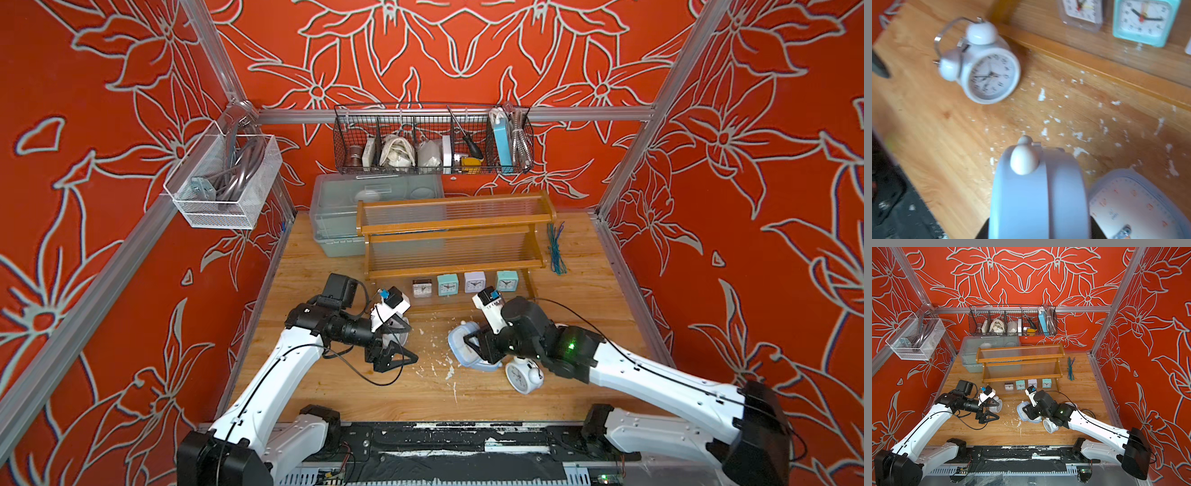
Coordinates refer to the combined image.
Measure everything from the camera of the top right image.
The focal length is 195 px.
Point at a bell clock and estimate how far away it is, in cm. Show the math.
Position in the image: (984, 70)
Edge pixels: (949, 81), (1004, 40)
Span in the image = √((1004 − 949)² + (81 − 40)²) = 69 px
True span ≈ 8.3 cm
Distance from the camera = focal length × true span / span in the image = 195 × 8.3 / 69 = 23.5 cm
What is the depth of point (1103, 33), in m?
0.278
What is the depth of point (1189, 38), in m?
0.238
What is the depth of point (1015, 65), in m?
0.269
